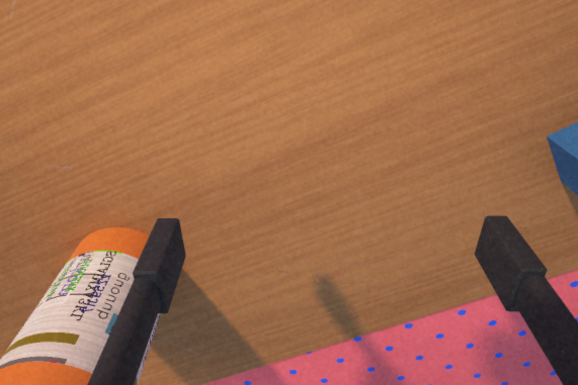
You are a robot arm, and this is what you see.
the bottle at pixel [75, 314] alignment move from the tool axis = left 8cm and down 5cm
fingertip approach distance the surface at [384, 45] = 6cm
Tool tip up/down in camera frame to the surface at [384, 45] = up
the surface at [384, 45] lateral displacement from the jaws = right 2cm
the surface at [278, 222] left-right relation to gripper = left
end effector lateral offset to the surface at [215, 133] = left 4cm
